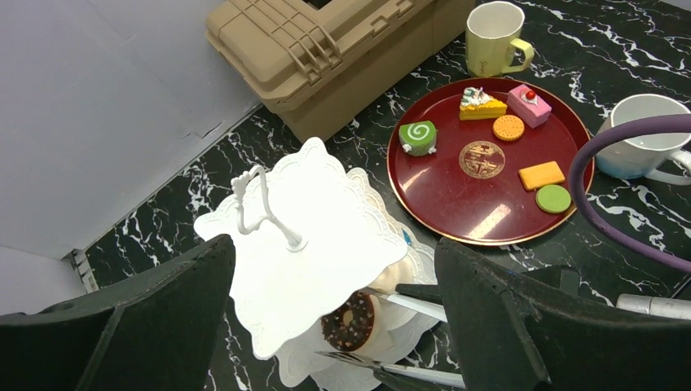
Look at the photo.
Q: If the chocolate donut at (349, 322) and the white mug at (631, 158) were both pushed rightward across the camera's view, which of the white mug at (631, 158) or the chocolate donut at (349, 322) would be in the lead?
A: The white mug.
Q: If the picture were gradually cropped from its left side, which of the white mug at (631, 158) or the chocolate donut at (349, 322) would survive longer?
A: The white mug.
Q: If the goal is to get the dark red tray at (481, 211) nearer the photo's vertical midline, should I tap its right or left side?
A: Right.
